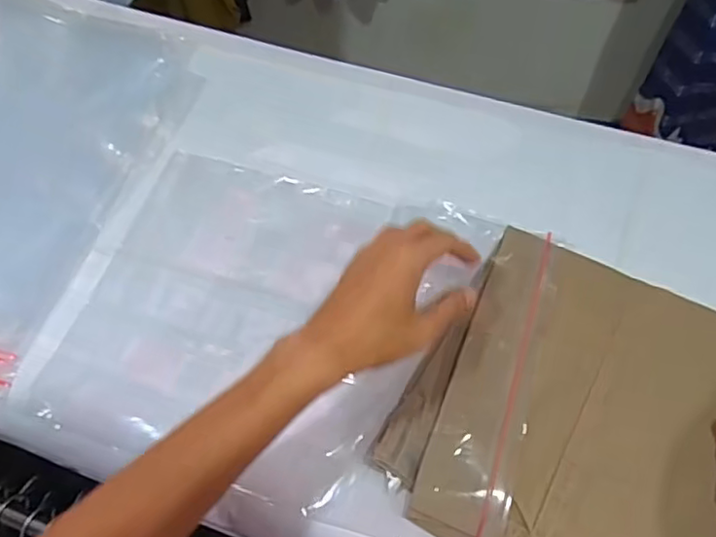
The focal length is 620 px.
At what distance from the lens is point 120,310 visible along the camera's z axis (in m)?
0.56

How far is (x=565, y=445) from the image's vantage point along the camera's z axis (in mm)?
451

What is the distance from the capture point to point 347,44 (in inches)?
68.89

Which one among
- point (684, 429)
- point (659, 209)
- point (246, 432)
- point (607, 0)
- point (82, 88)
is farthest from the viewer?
point (607, 0)

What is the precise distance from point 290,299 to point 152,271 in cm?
13.2

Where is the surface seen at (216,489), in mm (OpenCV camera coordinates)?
(-93, 147, 398)

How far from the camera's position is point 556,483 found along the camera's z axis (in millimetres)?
437

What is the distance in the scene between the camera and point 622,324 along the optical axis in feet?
1.64

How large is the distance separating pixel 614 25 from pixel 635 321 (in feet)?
4.36

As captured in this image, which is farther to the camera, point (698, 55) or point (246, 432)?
point (698, 55)

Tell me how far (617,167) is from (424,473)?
0.33 meters

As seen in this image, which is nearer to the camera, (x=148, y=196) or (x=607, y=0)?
(x=148, y=196)

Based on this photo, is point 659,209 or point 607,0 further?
point 607,0

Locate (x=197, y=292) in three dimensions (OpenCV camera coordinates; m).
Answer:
(-0.146, 0.024, 0.572)

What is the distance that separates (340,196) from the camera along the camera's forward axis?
60.5 cm

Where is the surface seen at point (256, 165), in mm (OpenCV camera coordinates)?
(-100, -97, 632)

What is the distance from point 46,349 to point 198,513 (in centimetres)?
24.1

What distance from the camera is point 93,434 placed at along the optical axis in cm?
52.4

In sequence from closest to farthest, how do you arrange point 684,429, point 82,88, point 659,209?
point 684,429 < point 659,209 < point 82,88

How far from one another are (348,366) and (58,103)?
1.537 feet

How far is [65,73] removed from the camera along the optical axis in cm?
69.4

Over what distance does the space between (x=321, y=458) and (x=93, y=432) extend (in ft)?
0.67

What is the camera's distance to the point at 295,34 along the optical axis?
68.39 inches
